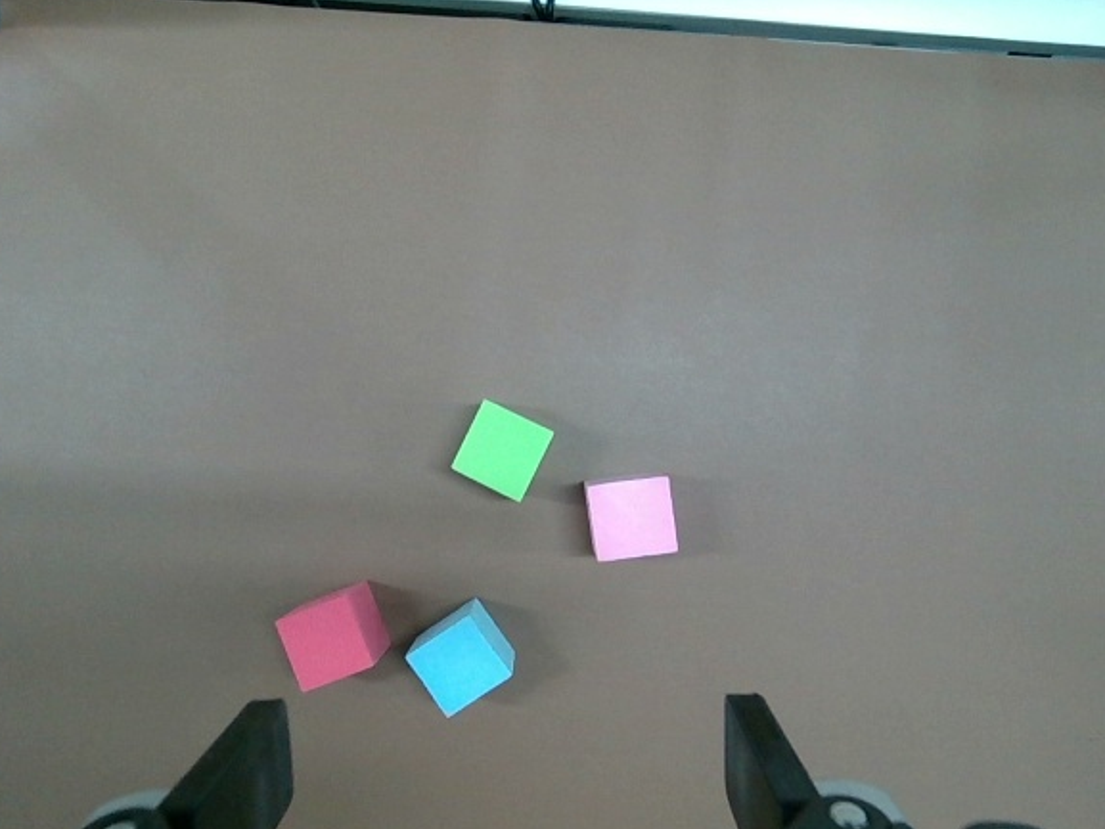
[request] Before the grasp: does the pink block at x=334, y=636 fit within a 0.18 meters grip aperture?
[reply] Yes
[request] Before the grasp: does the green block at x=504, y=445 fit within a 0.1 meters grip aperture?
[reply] Yes
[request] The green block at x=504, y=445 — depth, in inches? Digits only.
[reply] 22.2
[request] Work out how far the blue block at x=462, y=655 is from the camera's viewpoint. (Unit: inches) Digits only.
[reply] 22.2
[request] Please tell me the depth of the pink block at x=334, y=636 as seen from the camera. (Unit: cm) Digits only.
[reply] 56.7
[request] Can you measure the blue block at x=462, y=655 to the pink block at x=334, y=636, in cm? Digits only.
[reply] 10.0
